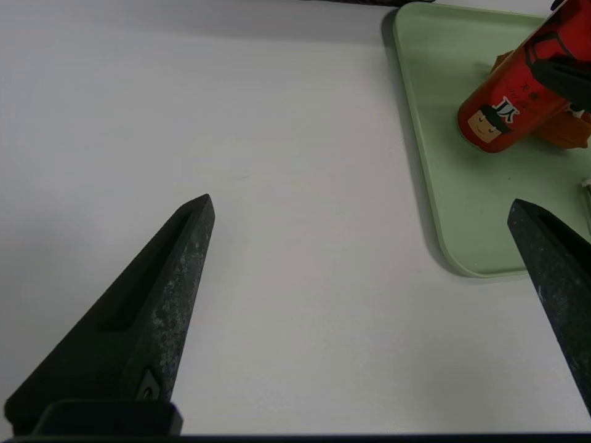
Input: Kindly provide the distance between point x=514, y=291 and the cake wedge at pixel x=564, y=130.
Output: 156mm
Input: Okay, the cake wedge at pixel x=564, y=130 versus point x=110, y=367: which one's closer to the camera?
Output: point x=110, y=367
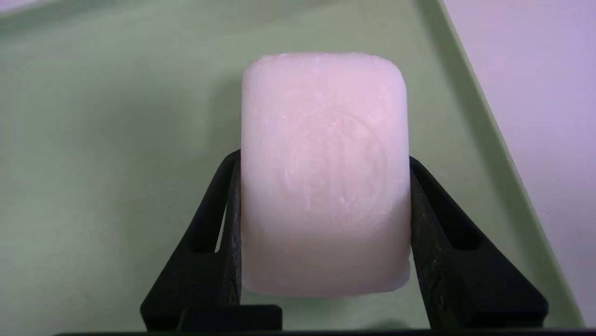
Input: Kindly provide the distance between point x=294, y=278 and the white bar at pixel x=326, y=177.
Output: 38mm
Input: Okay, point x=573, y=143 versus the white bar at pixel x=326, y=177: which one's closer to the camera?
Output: the white bar at pixel x=326, y=177
